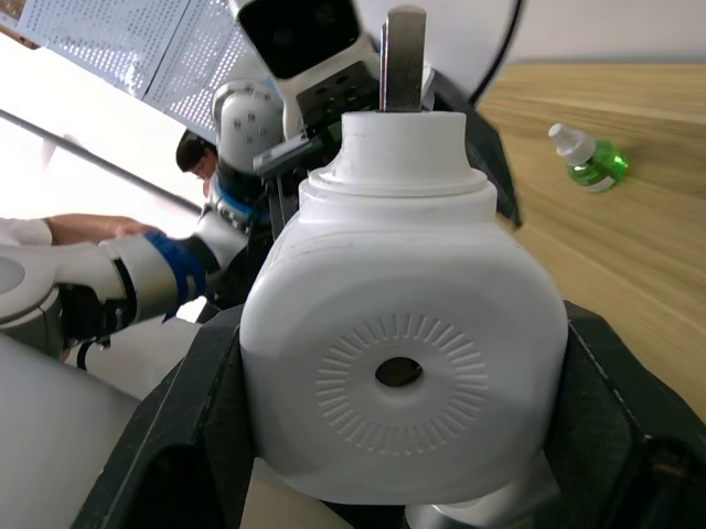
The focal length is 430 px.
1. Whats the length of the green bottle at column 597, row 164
About 0.080 m
